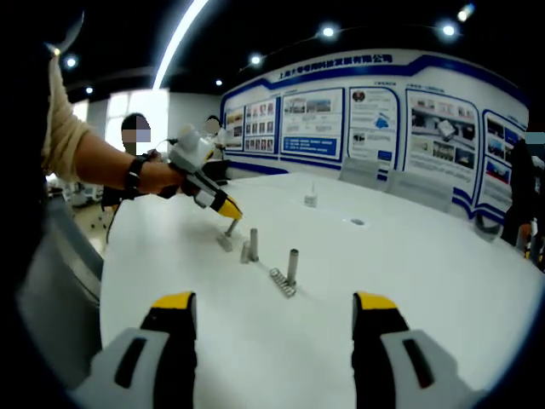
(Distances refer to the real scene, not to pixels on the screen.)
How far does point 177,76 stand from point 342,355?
5.234 meters

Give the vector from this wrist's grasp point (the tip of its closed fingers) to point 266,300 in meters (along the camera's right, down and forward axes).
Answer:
(-0.015, 0.054, 0.086)

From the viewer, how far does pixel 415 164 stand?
1480 mm

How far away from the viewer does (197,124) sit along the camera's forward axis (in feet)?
13.318

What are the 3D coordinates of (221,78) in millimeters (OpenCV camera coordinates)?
(-1328, -3282, 3407)

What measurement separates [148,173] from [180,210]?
256 mm

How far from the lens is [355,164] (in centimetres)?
186.4

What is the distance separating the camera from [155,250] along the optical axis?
28.8 centimetres

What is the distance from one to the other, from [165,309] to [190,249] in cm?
25.2

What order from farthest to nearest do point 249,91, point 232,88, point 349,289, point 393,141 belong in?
point 232,88 → point 249,91 → point 393,141 → point 349,289

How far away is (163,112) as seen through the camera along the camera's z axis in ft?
10.936

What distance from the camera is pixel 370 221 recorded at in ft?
1.577

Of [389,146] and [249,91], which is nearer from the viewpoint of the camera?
[389,146]

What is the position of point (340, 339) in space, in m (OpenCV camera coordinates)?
(0.072, 0.142, 0.151)

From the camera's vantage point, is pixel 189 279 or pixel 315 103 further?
pixel 315 103

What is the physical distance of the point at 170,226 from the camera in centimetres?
39.0

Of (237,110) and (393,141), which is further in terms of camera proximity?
(237,110)

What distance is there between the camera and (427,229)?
1.404 feet

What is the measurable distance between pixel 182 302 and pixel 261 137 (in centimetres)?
351.7

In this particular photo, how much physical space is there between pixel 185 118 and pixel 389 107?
448.1cm

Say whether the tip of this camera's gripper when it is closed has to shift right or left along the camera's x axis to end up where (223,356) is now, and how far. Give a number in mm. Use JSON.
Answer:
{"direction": "left", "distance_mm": 55}

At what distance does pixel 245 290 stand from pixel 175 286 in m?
0.103

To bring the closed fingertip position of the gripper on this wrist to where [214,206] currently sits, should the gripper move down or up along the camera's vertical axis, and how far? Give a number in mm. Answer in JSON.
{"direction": "up", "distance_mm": 70}

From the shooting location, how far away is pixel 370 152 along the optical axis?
1.873 metres

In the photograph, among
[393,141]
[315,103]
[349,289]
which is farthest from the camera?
[315,103]

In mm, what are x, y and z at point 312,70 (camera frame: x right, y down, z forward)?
(568, -2173, 2091)

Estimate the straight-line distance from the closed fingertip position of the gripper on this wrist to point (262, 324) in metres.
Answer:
0.086
